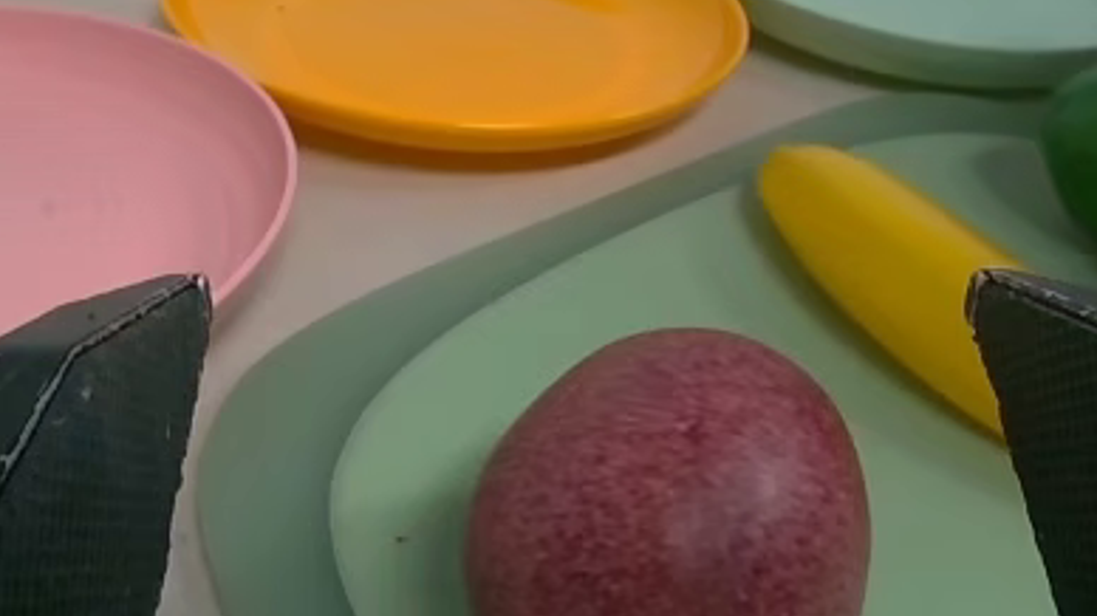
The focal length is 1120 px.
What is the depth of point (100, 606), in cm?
7.7
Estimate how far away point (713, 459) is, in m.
0.154
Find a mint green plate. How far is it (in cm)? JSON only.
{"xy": [1010, 4], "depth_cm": 44.8}
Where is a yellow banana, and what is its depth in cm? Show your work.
Position in the image: (892, 258)
Edge pixels: (861, 325), (949, 215)
Size in pixels = sqrt((949 - 861)^2 + (325 - 215)^2) = 141 px
Physical size ≈ 3.2 cm
Distance = focal length * physical size / size in pixels = 1120 * 3.2 / 141 = 25.4 cm
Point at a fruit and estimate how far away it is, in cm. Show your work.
Position in the image: (671, 507)
Edge pixels: (467, 545), (866, 545)
Size in pixels = 866 - 467 = 399 px
Physical size ≈ 5.8 cm
Distance = focal length * physical size / size in pixels = 1120 * 5.8 / 399 = 16.3 cm
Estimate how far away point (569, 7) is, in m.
0.416
